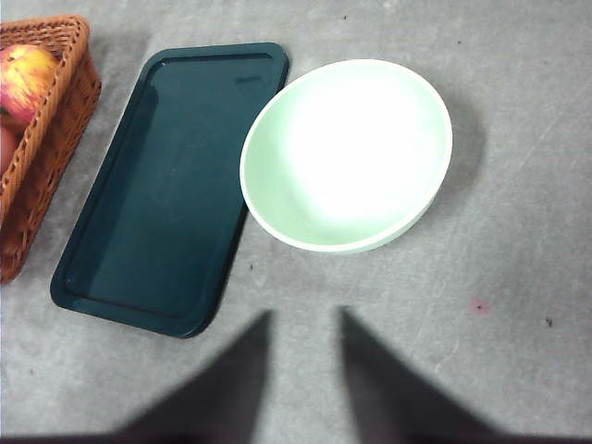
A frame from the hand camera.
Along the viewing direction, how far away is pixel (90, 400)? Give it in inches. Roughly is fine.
About 12 inches.
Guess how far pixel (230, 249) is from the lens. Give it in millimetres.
Maybe 322 millimetres.
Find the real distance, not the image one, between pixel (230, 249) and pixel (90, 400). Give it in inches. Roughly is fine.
approx 6 inches
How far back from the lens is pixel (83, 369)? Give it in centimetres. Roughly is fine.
Maybe 33 centimetres.
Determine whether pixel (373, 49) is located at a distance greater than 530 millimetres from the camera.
nope
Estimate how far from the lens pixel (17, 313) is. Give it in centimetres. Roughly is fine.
Roughly 37 centimetres.
